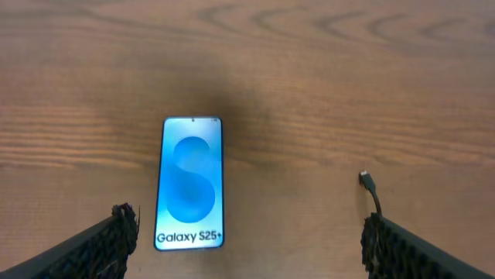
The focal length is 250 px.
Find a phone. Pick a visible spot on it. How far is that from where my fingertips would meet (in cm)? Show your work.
Where the fingertips would meet: at (246, 228), depth ≈ 9.5 cm
Phone: at (189, 198), depth ≈ 28.7 cm
Forward = object depth - fingertip depth = 28.7 - 9.5 = 19.2 cm
Right of the fingertips ≈ -6.7 cm
Down from the fingertips ≈ 3.3 cm
Straight-line distance = sqrt(forward^2 + right^2 + down^2) = sqrt(19.2^2 + (-6.7)^2 + 3.3^2) = 20.6 cm
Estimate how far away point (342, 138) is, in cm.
34.8
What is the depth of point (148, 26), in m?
0.384
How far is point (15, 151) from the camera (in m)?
0.292
